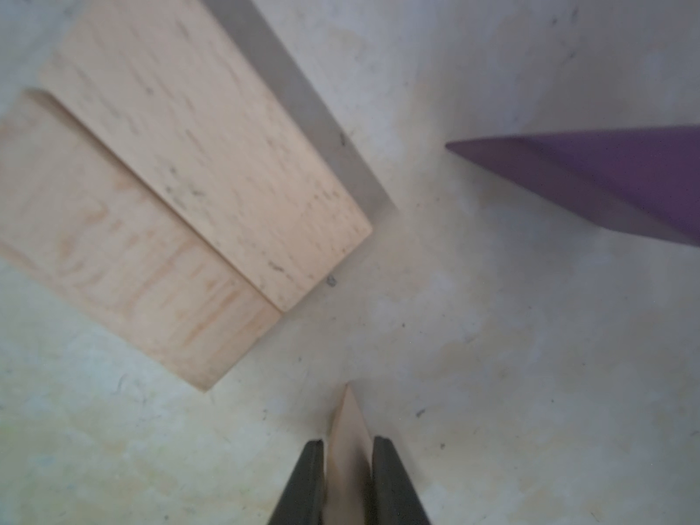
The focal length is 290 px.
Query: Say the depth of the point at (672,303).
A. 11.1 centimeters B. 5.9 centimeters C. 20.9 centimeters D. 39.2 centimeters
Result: A
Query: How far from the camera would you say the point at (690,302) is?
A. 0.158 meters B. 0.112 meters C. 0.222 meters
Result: B
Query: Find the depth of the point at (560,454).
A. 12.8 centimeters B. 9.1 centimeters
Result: A
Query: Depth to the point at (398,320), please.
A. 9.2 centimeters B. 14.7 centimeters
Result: A
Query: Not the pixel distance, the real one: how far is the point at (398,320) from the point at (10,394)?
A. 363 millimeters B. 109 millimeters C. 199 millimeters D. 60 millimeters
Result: B
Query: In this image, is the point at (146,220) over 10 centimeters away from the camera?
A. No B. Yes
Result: A
